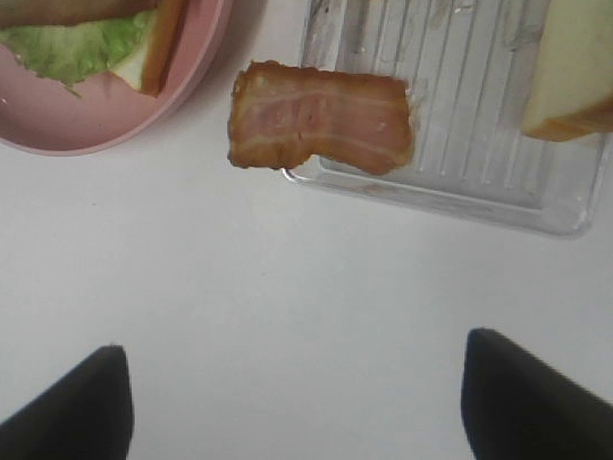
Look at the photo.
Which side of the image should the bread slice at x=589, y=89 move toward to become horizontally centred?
left
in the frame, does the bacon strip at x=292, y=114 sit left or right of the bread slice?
left
